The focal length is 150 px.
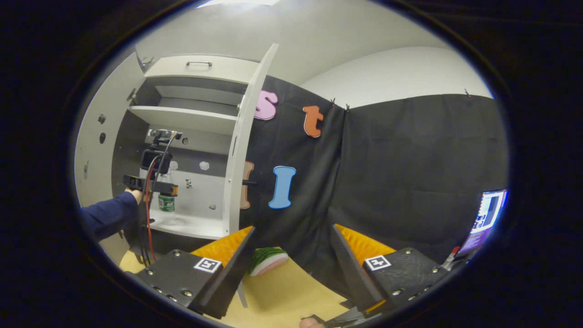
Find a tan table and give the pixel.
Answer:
(283, 291)

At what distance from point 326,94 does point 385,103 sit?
2.460 feet

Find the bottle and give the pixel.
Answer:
[166,201]

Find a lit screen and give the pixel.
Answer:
(489, 213)

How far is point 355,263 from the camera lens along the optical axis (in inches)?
2.78

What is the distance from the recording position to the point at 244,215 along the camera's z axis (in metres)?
0.78

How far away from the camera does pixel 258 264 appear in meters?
0.64

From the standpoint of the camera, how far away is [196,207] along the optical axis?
561mm

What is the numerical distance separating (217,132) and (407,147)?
0.99m

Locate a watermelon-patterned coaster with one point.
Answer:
(268,260)

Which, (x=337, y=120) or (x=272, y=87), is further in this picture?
(x=337, y=120)

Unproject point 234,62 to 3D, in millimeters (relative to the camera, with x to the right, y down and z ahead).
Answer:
(-205, -423, 356)

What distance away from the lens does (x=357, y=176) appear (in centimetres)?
87.0

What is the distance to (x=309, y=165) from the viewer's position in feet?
3.05

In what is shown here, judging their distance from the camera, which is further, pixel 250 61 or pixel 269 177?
pixel 269 177

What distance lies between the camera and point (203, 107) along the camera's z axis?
21.24 inches

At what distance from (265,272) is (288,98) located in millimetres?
1227

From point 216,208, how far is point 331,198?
29.70 inches

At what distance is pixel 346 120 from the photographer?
3.326ft

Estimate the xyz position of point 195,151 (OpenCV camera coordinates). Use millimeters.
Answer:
(-441, -80, 558)

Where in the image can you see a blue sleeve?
(107, 213)

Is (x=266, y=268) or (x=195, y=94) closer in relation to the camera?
(x=195, y=94)
